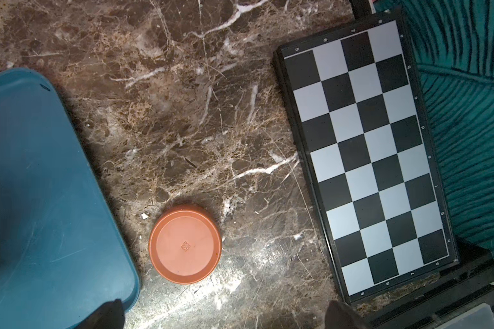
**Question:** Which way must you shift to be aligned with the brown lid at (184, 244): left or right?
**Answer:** left

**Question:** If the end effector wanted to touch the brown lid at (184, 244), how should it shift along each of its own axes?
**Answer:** left by 0.044 m / down by 0.068 m / forward by 0.126 m

